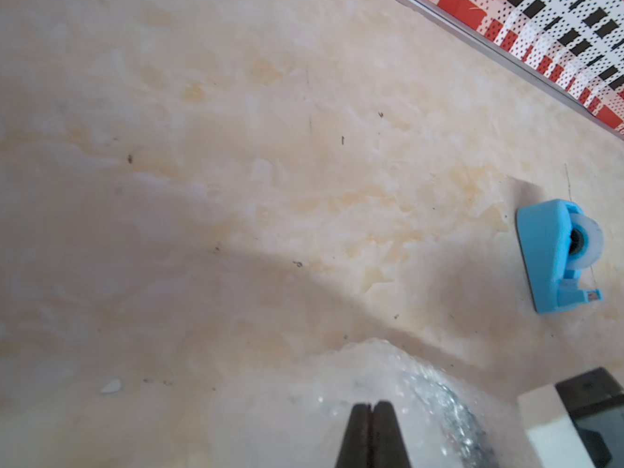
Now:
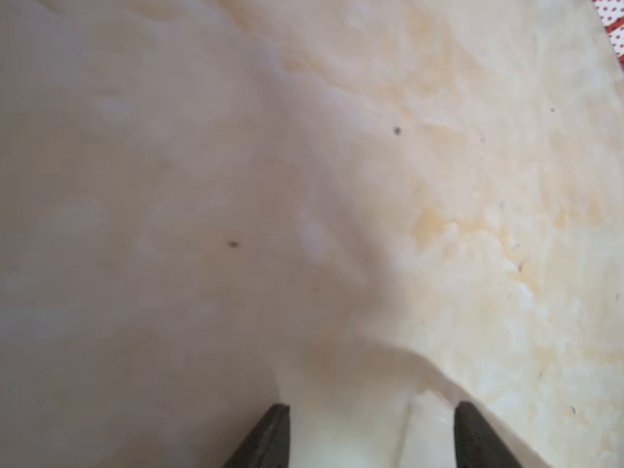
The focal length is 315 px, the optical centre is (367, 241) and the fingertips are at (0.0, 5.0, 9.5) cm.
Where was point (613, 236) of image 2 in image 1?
[311, 85]
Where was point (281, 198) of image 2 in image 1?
out of view
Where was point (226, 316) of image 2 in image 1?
out of view
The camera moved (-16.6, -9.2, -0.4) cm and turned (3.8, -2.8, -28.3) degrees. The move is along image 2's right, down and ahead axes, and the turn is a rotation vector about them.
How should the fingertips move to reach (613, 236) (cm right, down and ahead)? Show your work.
Same point in image 1: (311, 85)
Lens distortion: small
Without the rotation = (311, 85) rotated by (-3.8, 2.8, 28.3) degrees = (400, 106)
Disparity in x = 400 - 613 = -213 px
Pixels from centre = 400 - 367 = 33 px
Depth = (focal length × move right - pixels from centre × move ahead) / disparity = (315 × (-16.6) - 33 × (-0.4)) / (-213) = (-5229 - (-13.2)) / (-213) = -5215.8 / (-213) = 24.5 cm
Right of the camera = (x - centre x) × depth / focal length = (613 - 367) × 24.5 / 315 = 19.1 cm
Down from the camera = (y - centre y) × depth / focal length = (236 - 241) × 24.5 / 315 = -0.4 cm
From the fingertips = (right, down, depth) - fingertips = (19.1, -0.4, 24.5) - (0.0, 5.0, 9.5) = (19.1, -5.4, 15.0) cm
Between the fingers? no
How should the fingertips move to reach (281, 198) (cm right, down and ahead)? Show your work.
Same point in image 1: out of view, so can't triangulate
Estimated depth ≈ 10.1 cm
Right of the camera = (x - centre x) × depth / focal length = (281 - 367) × 10.1 / 315 = -2.8 cm
Down from the camera = (y - centre y) × depth / focal length = (198 - 241) × 10.1 / 315 = -1.4 cm
From the fingertips = (right, down, depth) - fingertips = (-2.8, -1.4, 10.1) - (0.0, 5.0, 9.5) = (-2.8, -6.4, 0.6) cm
Between the fingers? no
